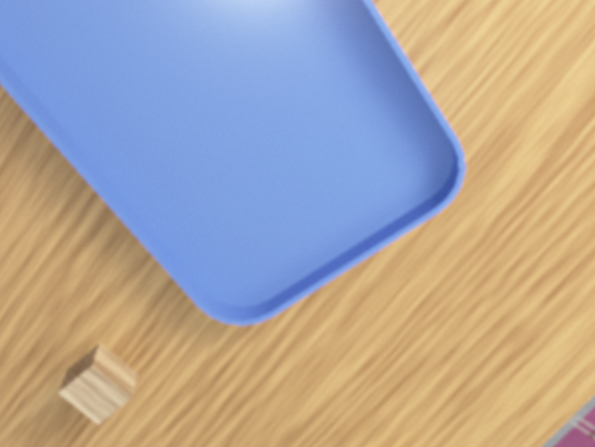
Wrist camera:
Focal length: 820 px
From the block located at [97, 384] to the tray located at [212, 86] it is 14.6 cm.
Going straight from pixel [287, 139] to pixel [524, 155] covers 10.5 cm.
Of pixel [18, 89] and pixel [548, 281], the one in front from the camera's view is pixel [18, 89].
Relative to the camera, the block located at [97, 384] sits at a depth of 37.5 cm.
Looking through the camera, the tray located at [212, 86] is about 33.8 cm away.
